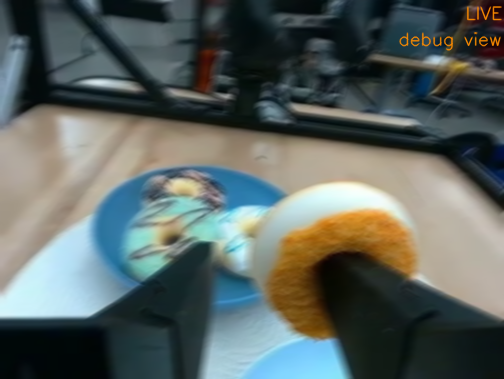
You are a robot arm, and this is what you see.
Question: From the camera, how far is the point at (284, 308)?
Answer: Depth: 10 centimeters.

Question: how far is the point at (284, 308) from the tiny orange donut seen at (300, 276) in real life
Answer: Around 1 centimeter.

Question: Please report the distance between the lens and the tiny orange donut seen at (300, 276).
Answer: The depth is 9 centimeters.

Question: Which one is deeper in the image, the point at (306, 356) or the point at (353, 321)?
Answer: It would be the point at (306, 356).

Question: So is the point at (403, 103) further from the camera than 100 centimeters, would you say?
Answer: Yes.

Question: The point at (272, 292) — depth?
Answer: Depth: 10 centimeters.

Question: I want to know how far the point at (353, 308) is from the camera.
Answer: About 8 centimeters from the camera.

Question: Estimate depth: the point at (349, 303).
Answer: Somewhere near 8 centimeters.

